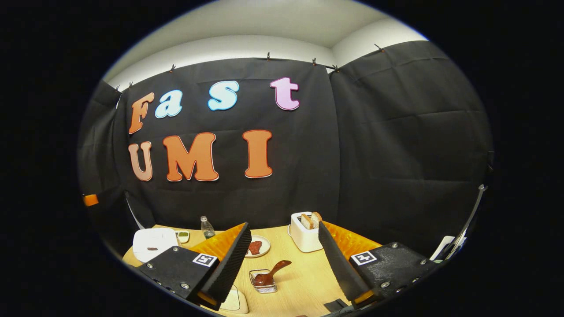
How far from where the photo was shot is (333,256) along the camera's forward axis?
8.3cm

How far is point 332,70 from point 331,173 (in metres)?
1.004

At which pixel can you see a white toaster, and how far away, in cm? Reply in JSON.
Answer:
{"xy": [305, 234], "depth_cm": 49.1}

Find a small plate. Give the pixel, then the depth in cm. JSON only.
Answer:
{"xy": [266, 245], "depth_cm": 58.0}

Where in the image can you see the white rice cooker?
(152,243)

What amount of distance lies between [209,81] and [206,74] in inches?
3.31

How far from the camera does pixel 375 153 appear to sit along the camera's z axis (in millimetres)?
680

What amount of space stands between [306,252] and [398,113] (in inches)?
35.71

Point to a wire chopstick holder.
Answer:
(263, 281)

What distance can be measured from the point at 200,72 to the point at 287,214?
1265 millimetres

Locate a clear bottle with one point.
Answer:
(205, 227)

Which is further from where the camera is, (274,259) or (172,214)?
(172,214)

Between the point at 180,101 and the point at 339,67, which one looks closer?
the point at 180,101

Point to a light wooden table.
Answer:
(304, 281)

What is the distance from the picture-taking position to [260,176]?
813mm

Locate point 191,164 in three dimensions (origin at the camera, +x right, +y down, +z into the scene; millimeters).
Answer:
(-536, 14, 697)

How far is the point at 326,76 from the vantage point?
0.882 metres

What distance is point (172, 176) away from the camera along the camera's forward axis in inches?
26.37

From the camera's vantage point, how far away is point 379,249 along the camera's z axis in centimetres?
6.0

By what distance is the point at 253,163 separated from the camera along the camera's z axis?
79.7 centimetres

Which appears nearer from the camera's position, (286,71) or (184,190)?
(184,190)

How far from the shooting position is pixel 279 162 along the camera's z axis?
33.04 inches

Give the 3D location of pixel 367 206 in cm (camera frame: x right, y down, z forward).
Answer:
(51.4, 30.6, 70.4)
